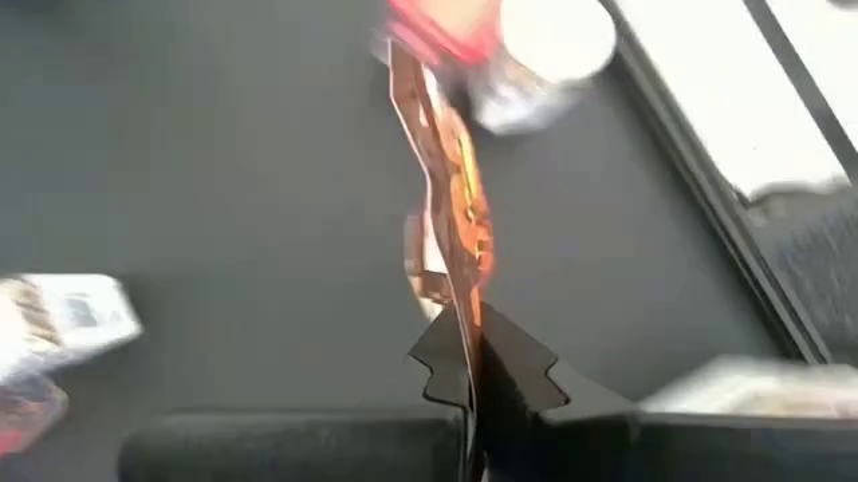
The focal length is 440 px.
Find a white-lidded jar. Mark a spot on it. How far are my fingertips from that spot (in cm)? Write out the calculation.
Where the fingertips would meet: at (471, 316), depth ≈ 10.9 cm
White-lidded jar: at (558, 32), depth ≈ 22.0 cm
Forward = object depth − fingertip depth = 22.0 − 10.9 = 11.1 cm
Right of the fingertips ≈ 5.5 cm
Down from the fingertips ≈ -12.5 cm
Total distance = √(forward² + right² + down²) = √(11.1² + 5.5² + (-12.5)²) = 17.6 cm
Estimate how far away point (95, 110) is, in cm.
29.2
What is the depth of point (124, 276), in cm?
28.6
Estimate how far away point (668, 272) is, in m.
0.327
